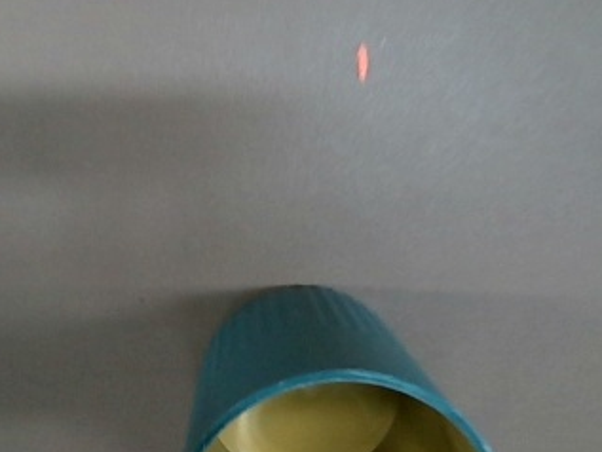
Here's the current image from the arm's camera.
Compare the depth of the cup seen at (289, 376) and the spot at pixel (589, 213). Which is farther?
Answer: The spot at pixel (589, 213).
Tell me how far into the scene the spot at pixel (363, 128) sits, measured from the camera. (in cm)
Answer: About 25.0 centimetres.
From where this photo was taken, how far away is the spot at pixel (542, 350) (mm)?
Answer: About 267 millimetres.
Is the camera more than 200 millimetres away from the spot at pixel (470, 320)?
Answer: Yep.
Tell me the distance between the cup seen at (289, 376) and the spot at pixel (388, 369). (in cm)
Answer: About 2.7 centimetres.
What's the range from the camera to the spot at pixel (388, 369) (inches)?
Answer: About 7.4 inches.
